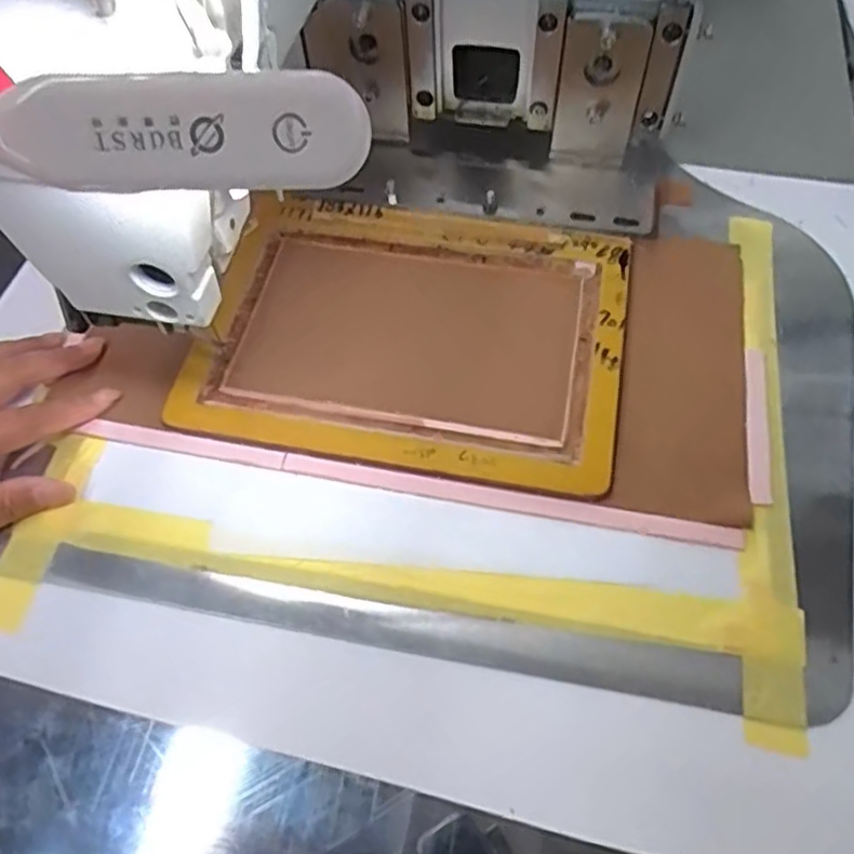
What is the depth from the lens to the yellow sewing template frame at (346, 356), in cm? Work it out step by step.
Opposite edges: (177, 373), (616, 432)
Real size across the line of sight ≈ 24.2 cm
Size in pixels = √((616 - 177)² + (432 - 373)²) = 443 px
Focal length ≈ 720 px
Distance from the camera = focal length · real size / size in pixels = 720 · 24.2 / 443 = 39.3 cm
